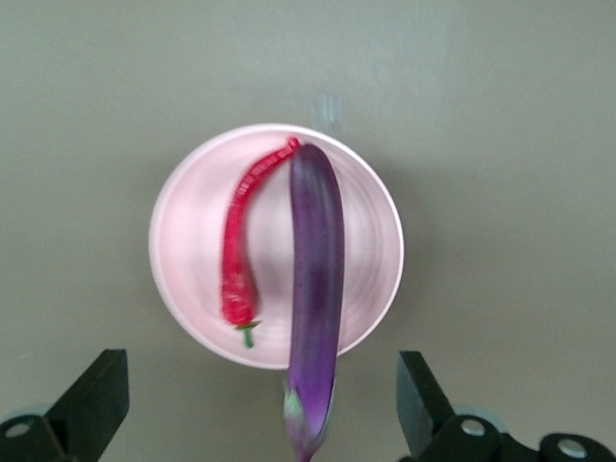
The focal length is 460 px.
How far ahead of your fingertips is the chili at (236, 248), counting only the way the gripper faces? (Use 'can't see it' if it's out of view.) Answer: 21 cm.
Is the eggplant at (315, 276) on the gripper's right or left side? (Use 'can't see it' if it's out of view.) Answer: Right.
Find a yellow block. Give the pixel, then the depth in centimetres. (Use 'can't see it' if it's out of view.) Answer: can't see it
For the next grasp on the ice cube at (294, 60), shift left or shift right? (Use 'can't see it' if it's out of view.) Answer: can't see it
Point to a pink plate. (Use 'can't see it' if it's out of view.) Answer: (191, 243)
